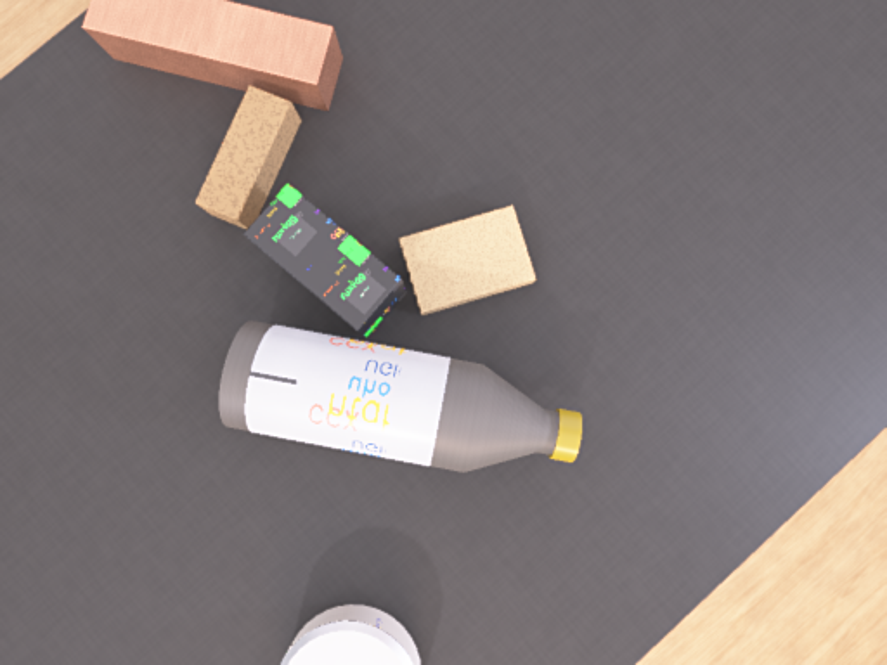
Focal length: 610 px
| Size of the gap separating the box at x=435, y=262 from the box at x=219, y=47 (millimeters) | 104 |
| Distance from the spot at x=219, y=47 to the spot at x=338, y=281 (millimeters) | 168 |
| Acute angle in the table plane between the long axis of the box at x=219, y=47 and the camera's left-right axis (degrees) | 14 |
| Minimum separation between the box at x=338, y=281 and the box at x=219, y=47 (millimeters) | 68 |
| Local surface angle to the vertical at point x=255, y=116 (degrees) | 90 |
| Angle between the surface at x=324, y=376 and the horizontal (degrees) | 15 |
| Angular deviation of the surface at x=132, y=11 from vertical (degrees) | 90 |
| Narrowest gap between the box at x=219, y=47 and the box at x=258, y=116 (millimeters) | 7 |
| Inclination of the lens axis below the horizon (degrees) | 85 |
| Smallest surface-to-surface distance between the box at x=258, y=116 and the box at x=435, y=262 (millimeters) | 95 |
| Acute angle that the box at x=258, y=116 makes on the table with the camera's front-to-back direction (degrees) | 23 |
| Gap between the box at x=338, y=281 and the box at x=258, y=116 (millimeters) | 18 |
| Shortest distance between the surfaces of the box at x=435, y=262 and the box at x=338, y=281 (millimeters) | 5 |
